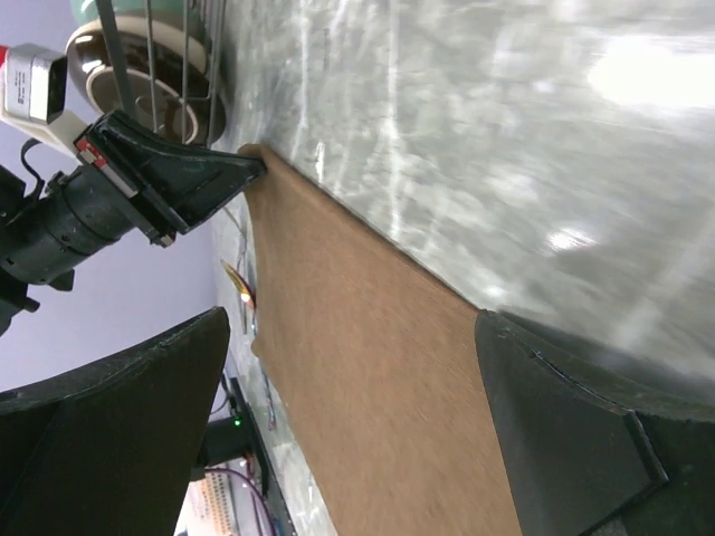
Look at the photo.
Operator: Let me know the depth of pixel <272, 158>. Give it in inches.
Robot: 13.8 in
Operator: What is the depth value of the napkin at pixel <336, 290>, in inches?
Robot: 10.7 in
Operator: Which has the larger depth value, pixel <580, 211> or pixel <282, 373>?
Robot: Pixel <282, 373>
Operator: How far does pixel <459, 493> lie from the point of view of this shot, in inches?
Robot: 7.1 in
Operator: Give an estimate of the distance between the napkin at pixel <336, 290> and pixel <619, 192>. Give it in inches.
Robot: 7.4 in
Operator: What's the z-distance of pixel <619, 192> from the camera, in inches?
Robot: 4.1 in
